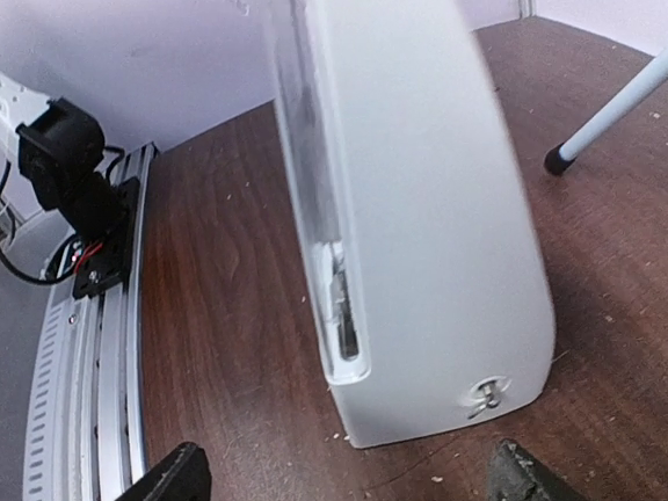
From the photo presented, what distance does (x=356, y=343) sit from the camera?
142 millimetres

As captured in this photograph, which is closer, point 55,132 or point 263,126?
point 55,132

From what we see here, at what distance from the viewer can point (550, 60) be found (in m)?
0.42

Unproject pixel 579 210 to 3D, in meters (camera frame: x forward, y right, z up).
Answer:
(0.246, 0.177, 0.029)

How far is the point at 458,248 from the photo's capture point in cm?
12.4

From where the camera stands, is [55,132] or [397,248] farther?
[55,132]

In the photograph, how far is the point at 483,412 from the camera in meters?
0.16

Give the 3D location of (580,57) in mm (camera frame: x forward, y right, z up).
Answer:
(415, 331, 262)

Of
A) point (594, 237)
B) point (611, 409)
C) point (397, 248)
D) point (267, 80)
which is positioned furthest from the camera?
point (267, 80)

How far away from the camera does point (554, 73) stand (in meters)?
0.40

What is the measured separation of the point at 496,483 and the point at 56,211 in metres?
0.65

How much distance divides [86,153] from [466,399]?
37.2cm

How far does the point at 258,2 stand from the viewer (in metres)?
0.48

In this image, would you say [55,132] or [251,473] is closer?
[251,473]

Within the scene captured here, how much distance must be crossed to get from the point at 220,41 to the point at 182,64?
0.213 ft

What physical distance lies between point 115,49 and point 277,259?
1.396ft

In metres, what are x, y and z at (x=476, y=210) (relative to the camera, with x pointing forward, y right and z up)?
(0.119, 0.045, 0.013)

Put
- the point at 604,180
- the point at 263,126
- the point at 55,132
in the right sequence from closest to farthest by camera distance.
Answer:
the point at 604,180 < the point at 55,132 < the point at 263,126

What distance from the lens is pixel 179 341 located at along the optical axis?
0.869 feet

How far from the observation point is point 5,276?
425mm

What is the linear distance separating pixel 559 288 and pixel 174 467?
221 millimetres

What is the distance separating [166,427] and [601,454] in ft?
0.81

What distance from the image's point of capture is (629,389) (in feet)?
0.51
